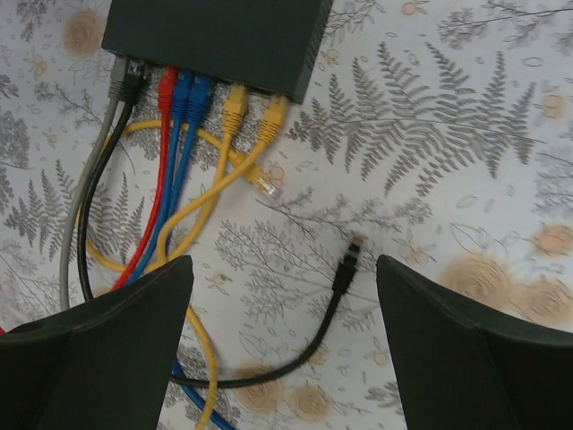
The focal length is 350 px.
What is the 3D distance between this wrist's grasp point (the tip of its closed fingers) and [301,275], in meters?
0.110

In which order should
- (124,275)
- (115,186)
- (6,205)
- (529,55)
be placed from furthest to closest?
1. (6,205)
2. (115,186)
3. (124,275)
4. (529,55)

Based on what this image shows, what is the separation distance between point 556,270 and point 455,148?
0.096 m

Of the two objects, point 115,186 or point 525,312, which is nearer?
point 525,312

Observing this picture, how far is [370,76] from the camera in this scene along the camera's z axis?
9.34 inches

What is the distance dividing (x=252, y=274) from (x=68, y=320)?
0.188 m

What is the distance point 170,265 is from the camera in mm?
127

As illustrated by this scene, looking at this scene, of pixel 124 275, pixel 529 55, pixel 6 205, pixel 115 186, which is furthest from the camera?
pixel 6 205

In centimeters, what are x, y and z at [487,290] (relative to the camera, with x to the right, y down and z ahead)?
(12.9, 4.6, 22.4)

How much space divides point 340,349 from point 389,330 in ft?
0.432

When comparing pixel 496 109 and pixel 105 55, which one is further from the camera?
pixel 105 55

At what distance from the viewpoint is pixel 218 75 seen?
239 millimetres

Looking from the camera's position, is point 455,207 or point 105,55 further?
point 105,55

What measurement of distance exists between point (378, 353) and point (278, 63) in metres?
0.207

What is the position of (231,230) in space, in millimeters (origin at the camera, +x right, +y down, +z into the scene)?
(-42, 9, 269)

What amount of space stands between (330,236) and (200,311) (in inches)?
4.75

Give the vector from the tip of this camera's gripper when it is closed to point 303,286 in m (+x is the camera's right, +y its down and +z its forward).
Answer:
(0.013, 0.030, 0.107)

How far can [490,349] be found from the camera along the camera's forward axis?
0.215ft

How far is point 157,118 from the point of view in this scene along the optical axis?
11.08 inches

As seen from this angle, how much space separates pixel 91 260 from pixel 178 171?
121 millimetres

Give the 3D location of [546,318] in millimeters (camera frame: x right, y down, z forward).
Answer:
(161, 62, 216)

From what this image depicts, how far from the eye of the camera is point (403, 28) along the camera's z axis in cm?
23.0

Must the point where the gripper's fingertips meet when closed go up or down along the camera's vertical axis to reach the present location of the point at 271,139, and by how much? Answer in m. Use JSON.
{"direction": "up", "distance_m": 0.074}

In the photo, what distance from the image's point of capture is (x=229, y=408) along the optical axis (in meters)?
0.276

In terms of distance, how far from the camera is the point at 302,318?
257 millimetres

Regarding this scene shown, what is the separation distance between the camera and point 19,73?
318 mm

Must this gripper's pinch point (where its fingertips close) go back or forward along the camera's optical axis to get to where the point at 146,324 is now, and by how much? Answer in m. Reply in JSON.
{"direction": "back", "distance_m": 0.049}
